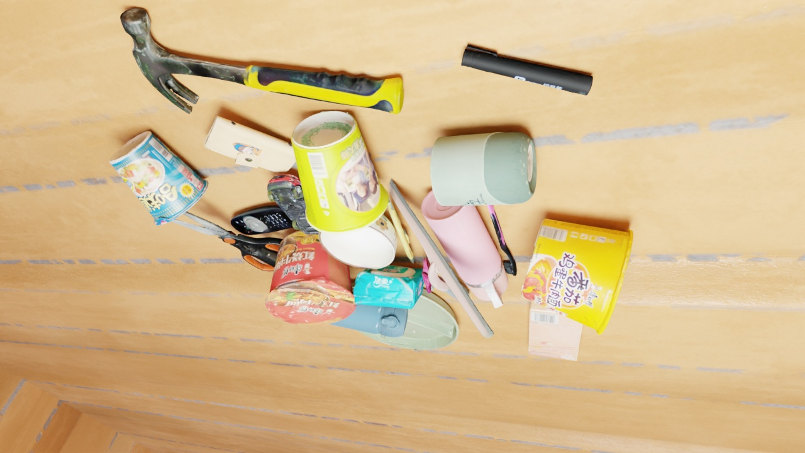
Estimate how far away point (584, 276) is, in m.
0.683
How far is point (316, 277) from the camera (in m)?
0.853
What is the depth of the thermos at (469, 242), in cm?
79.5
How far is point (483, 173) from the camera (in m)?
0.633
